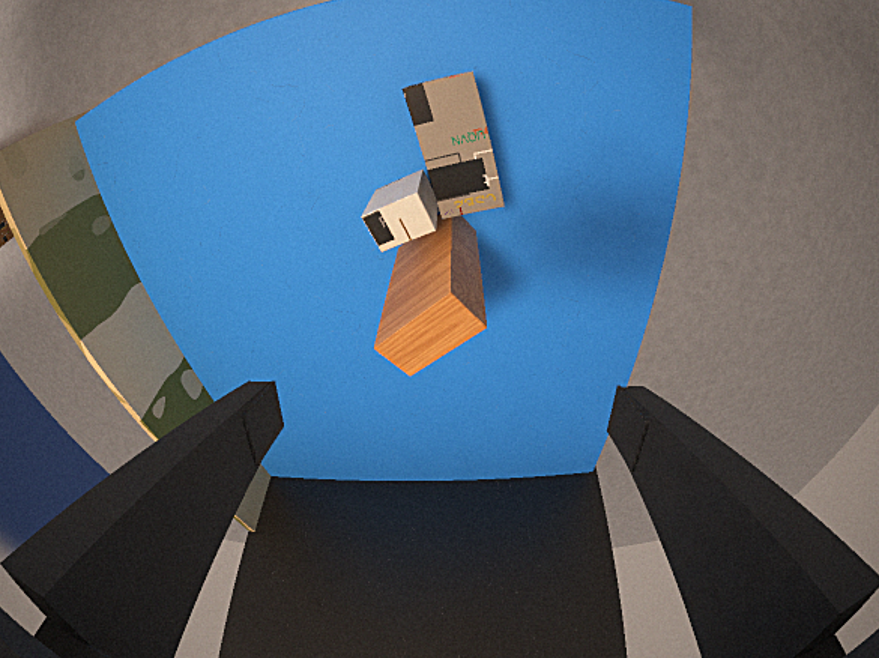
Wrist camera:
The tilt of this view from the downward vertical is 39°.
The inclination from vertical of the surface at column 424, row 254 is 0°.
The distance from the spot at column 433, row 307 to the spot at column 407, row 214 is 12 centimeters.
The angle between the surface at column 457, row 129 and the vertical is 90°.
